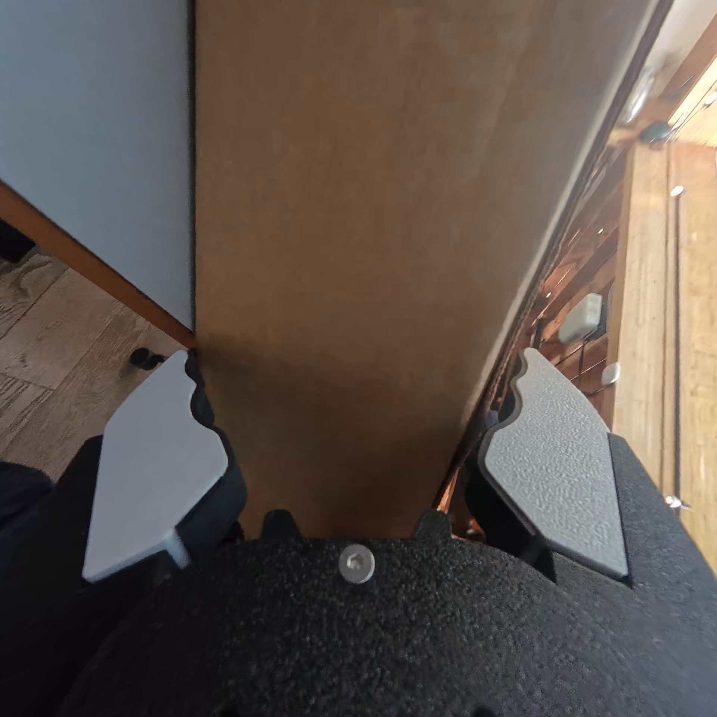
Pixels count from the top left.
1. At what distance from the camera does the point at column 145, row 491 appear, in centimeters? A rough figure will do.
6cm
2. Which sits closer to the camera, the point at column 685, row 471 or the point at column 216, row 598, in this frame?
the point at column 216, row 598
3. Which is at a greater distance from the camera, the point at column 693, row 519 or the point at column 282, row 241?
the point at column 693, row 519
